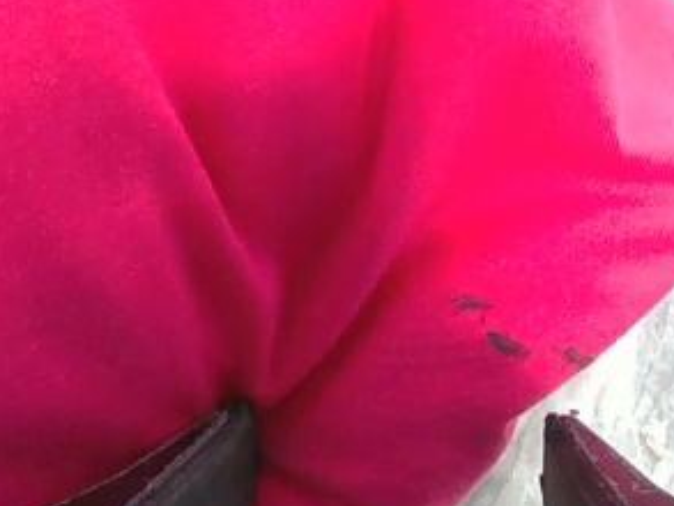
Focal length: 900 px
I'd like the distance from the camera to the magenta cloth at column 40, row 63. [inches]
4.9
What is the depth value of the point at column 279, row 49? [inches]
5.3
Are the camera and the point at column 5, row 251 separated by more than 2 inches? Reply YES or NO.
YES
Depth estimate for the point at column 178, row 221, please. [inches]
5.2
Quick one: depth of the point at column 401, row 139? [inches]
5.3
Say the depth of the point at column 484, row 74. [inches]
5.2
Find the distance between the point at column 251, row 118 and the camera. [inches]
5.3
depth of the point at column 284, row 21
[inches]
5.3
